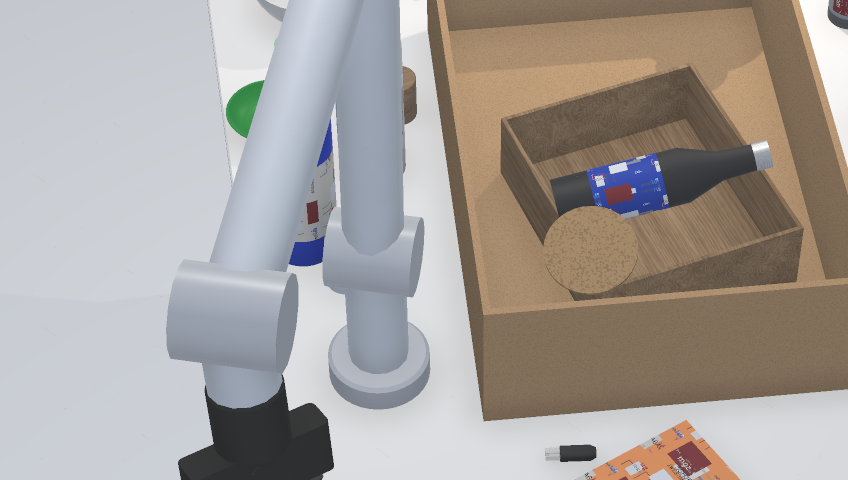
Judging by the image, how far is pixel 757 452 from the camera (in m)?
2.603

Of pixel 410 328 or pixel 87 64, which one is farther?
pixel 87 64

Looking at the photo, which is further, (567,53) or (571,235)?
(567,53)

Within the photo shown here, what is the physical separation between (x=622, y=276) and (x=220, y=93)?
0.611 m

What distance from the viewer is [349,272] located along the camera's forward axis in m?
2.513

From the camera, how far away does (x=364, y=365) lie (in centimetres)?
263.2

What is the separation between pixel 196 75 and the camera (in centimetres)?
417.0

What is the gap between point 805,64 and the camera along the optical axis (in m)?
2.767

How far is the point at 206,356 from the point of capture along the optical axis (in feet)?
6.555

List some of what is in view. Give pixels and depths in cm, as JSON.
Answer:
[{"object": "bottle", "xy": [657, 179], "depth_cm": 264.4}]

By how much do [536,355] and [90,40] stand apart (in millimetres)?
1853

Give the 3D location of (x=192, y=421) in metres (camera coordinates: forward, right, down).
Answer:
(3.682, -0.337, 0.264)

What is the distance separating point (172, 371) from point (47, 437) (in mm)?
211

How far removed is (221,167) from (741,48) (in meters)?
1.245

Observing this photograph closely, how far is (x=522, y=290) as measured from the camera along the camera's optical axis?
2753 mm

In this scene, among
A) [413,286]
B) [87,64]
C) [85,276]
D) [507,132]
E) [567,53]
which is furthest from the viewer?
[87,64]

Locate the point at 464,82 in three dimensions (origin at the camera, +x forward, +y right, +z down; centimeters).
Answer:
(297.3, 4.8, -18.5)

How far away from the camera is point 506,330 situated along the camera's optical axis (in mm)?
2532
